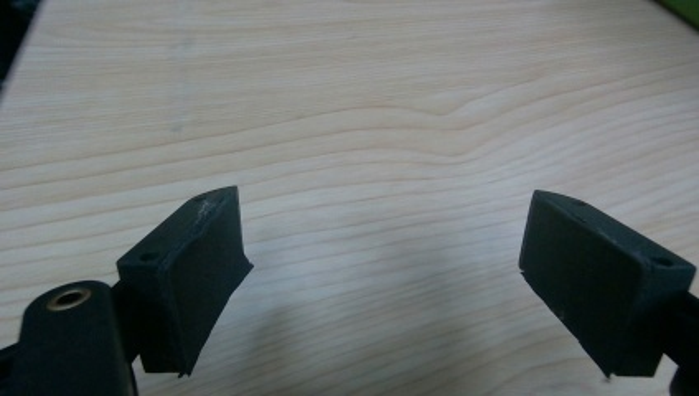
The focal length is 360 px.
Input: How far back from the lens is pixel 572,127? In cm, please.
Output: roughly 16.5 cm
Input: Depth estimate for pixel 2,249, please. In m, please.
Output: roughly 0.125 m
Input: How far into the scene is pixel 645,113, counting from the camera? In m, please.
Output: roughly 0.171 m
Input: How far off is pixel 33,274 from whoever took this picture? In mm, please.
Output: roughly 121 mm
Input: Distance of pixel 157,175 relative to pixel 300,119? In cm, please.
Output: roughly 6.5 cm
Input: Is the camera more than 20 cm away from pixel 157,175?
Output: nope
